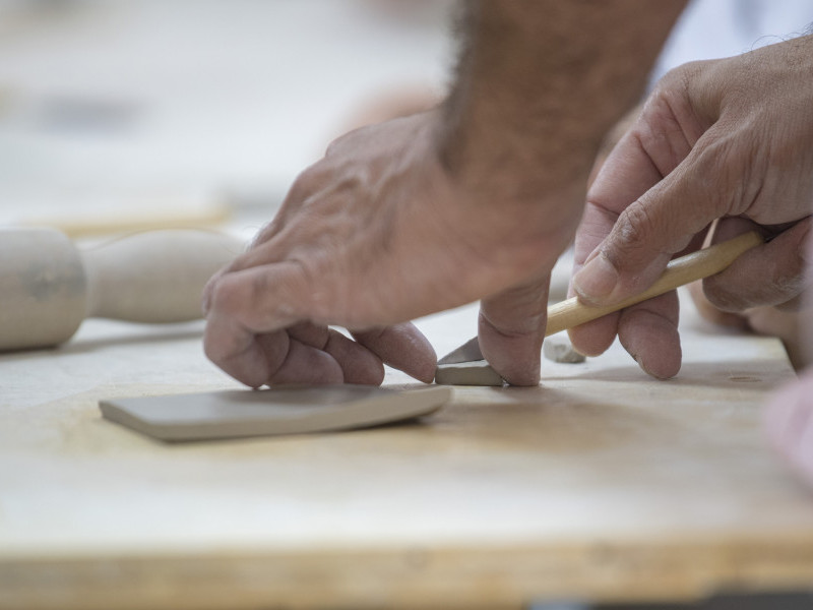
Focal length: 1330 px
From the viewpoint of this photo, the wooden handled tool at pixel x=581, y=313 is 14.0 inches away.
